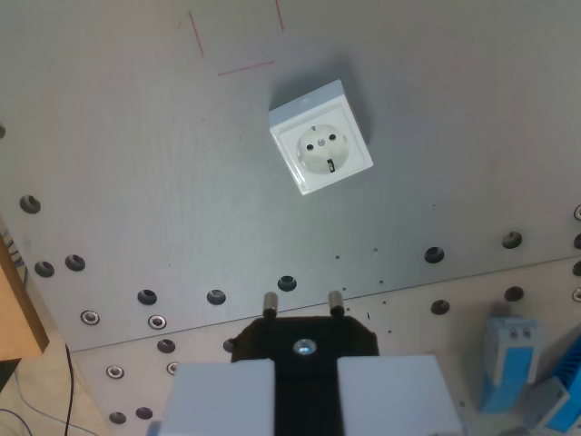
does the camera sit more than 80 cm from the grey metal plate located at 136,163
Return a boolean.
false

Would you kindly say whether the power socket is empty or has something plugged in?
Empty, nothing plugged in.

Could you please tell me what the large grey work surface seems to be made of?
It seems to be made of metal.

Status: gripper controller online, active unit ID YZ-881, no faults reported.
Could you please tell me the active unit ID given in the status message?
The active unit ID is YZ-881.

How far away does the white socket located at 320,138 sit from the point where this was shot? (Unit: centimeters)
42.3

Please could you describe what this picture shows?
A white power socket sits on a grey surface with drilled holes, seen from above a gripper with two metal-tipped fingers, with some blue and grey objects at the lower right.

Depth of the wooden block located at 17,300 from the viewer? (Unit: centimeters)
54.1

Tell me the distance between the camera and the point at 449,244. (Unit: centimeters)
50.0

